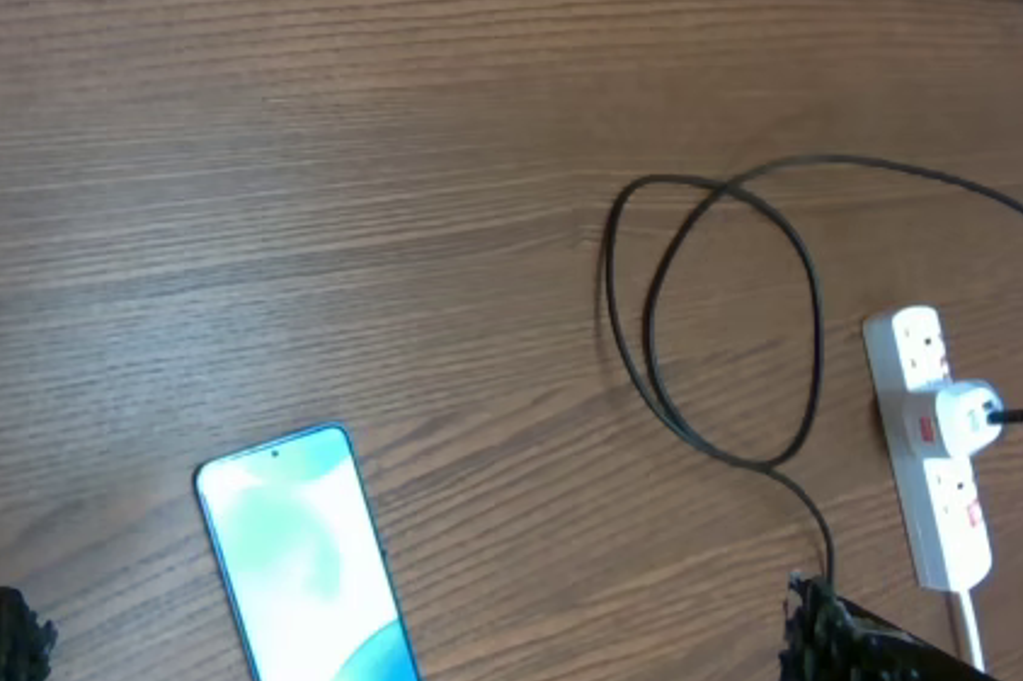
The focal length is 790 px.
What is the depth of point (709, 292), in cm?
51.7
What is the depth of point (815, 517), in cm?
53.9
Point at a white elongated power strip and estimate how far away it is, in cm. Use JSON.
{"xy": [905, 340], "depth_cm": 56.3}
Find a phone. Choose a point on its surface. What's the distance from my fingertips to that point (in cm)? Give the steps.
Where the fingertips would meet: at (411, 629), depth ≈ 9.5 cm
Phone: at (284, 505), depth ≈ 36.8 cm
Ahead = object depth - fingertip depth = 36.8 - 9.5 = 27.3 cm
Right of the fingertips ≈ -6.2 cm
Down from the fingertips ≈ 3.8 cm
Distance = sqrt(ahead^2 + right^2 + down^2) = sqrt(27.3^2 + (-6.2)^2 + 3.8^2) = 28.3 cm
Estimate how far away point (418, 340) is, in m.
0.418
